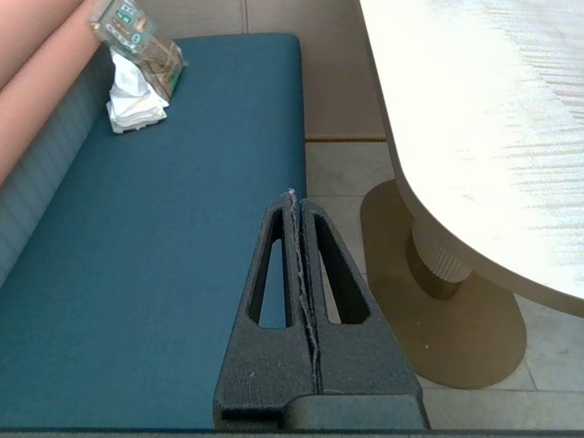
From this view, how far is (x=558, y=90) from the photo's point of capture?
481mm

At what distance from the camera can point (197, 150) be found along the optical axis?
911 mm

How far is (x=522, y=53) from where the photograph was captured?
0.547 meters

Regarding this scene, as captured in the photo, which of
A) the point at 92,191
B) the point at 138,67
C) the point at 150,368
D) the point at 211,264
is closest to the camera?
the point at 150,368

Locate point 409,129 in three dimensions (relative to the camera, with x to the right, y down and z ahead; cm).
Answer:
(12.2, -9.3, 42.7)

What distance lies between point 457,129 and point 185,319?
18.02 inches

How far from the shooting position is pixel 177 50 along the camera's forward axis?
113.3 centimetres

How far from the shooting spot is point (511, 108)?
45.5 cm

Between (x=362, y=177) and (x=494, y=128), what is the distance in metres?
1.159

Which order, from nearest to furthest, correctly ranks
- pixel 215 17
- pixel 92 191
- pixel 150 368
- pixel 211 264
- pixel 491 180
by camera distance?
pixel 491 180 → pixel 150 368 → pixel 211 264 → pixel 92 191 → pixel 215 17

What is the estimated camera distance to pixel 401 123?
43.4cm

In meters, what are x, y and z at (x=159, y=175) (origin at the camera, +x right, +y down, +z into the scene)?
(-0.292, -0.096, 0.849)

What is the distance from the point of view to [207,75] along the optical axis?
1.156 metres

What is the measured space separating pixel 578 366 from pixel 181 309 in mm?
1049

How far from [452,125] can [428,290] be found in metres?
0.834

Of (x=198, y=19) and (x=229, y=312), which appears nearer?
(x=229, y=312)

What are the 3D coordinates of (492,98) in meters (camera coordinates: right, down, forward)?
(0.226, -0.136, 0.469)

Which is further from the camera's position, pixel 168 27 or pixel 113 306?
pixel 168 27

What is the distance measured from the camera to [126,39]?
3.198 ft

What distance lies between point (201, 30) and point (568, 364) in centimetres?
153.2

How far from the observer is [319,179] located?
5.164 feet

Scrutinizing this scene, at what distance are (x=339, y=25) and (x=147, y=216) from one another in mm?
1033

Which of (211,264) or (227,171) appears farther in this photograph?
(227,171)
